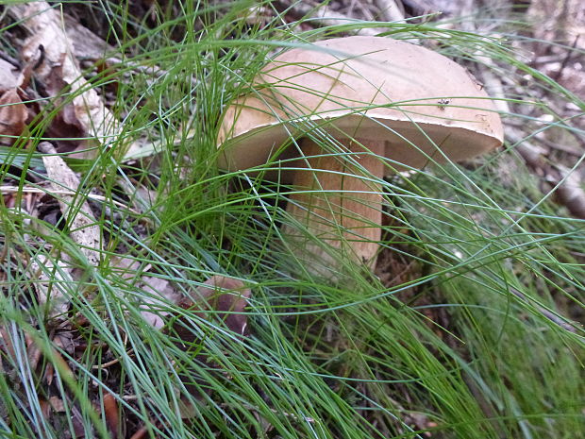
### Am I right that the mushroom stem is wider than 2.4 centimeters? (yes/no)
yes

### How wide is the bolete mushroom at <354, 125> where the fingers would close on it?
around 11.8 centimeters

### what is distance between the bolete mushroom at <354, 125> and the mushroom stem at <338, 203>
around 5.0 centimeters

